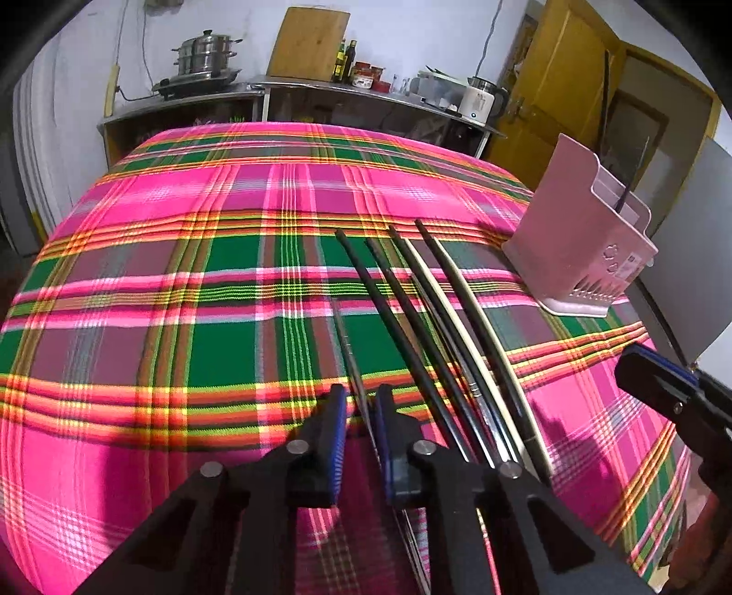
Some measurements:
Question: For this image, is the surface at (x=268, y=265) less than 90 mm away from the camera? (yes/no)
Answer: No.

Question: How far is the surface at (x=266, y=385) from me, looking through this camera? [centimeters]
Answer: 12.3 cm.

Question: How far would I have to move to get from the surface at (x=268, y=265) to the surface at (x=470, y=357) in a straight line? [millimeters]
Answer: 136 mm.

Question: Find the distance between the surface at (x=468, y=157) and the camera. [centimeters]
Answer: 51.1 cm.

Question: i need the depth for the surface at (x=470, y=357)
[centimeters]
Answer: 15.6 cm.

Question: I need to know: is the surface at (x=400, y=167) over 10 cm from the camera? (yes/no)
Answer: Yes.

